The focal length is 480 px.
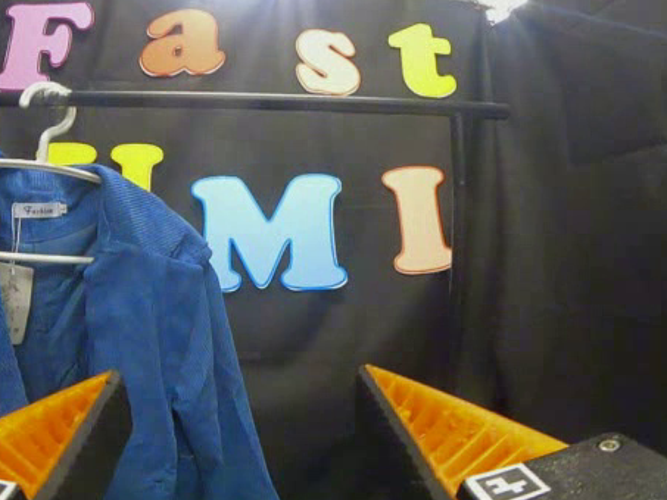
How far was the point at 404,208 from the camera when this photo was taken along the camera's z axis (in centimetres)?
112.7

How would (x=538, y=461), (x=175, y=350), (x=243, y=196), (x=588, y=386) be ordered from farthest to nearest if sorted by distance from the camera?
(x=243, y=196)
(x=588, y=386)
(x=175, y=350)
(x=538, y=461)

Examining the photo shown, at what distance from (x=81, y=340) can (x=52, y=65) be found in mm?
1003

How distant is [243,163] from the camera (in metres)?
1.080

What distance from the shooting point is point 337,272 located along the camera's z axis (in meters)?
1.079

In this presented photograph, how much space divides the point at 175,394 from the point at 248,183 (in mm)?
715

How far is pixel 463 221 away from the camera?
114.6cm

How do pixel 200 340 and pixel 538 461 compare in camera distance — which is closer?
pixel 538 461

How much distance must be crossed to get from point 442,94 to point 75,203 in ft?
3.473

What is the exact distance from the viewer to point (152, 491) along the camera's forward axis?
41.4cm

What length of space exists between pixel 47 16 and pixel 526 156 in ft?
4.536

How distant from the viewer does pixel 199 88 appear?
1.105 metres

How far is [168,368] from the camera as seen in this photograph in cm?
45.5

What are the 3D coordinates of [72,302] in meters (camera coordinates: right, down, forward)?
(-0.255, 0.070, 0.422)

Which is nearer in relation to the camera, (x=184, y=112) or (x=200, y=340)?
(x=200, y=340)

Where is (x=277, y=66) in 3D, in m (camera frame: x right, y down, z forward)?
(-0.137, -0.547, 1.156)

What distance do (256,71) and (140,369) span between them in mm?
983

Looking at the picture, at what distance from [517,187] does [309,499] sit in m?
0.983

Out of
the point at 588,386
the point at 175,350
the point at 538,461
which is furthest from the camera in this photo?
the point at 588,386

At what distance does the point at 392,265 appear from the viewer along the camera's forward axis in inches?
43.60

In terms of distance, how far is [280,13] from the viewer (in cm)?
118.8

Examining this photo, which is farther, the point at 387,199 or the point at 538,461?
the point at 387,199

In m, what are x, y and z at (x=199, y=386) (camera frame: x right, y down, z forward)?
(-0.129, 0.164, 0.457)
